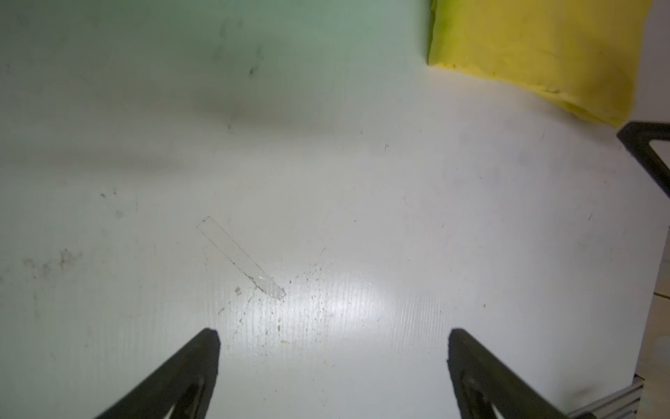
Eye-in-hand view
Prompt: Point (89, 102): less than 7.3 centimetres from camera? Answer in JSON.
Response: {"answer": false}

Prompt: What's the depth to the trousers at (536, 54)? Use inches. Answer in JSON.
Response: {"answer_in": 9.5}

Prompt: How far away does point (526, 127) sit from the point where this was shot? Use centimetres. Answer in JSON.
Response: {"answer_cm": 28.4}

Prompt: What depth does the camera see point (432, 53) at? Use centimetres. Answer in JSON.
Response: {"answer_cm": 21.8}

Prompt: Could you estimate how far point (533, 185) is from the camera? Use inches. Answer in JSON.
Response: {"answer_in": 11.9}

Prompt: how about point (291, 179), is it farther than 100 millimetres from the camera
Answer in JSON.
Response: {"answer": true}

